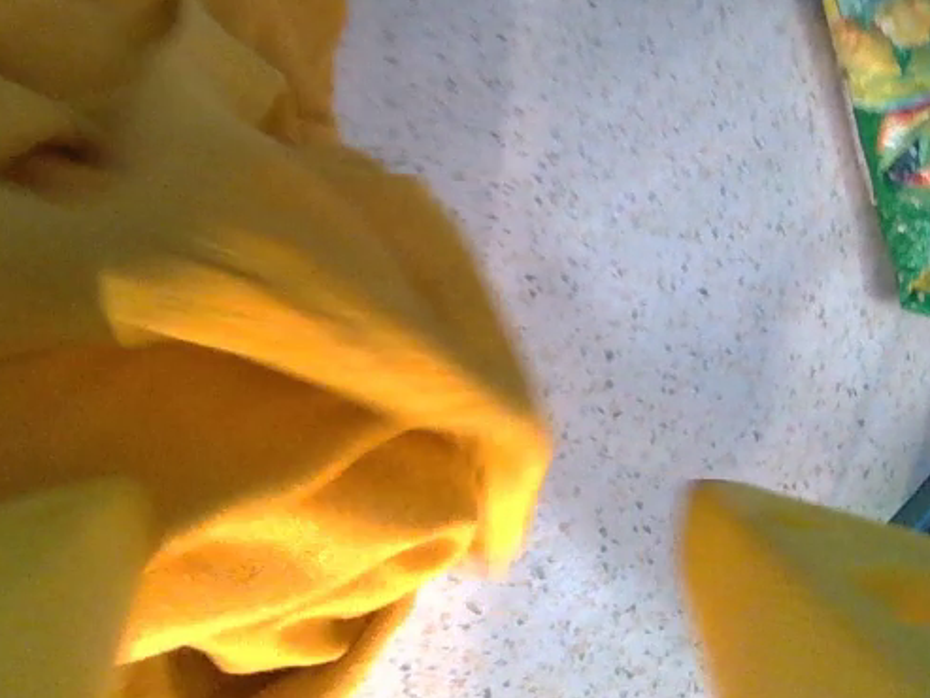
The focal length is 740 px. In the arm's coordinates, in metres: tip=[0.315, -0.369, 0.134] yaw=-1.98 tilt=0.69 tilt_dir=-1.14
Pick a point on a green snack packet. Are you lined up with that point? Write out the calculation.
Green snack packet: at (912, 116)
Where the gripper would land if lowered vertically: (341, 472)
Offset right in the image ≈ 0.274 m
Offset up in the image ≈ 0.093 m
Image right, in the arm's axes = (cos(yaw), sin(yaw)) = (cos(-1.98), sin(-1.98)) = (-0.398, -0.917)
Image up, in the arm's axes = (-sin(yaw), cos(yaw)) = (0.917, -0.398)
Move = offset right * image right + offset up * image up = 0.274 * (-0.398, -0.917) + 0.093 * (0.917, -0.398) = (-0.024, -0.288) m
Target = tip + move = (0.315, -0.369) + (-0.024, -0.288) = (0.291, -0.657) m
Length of the move = sqrt((-0.024)^2 + (-0.288)^2) = 0.289 m
Lined up (within 0.02 m)? 0.289 >= 0.02, so no
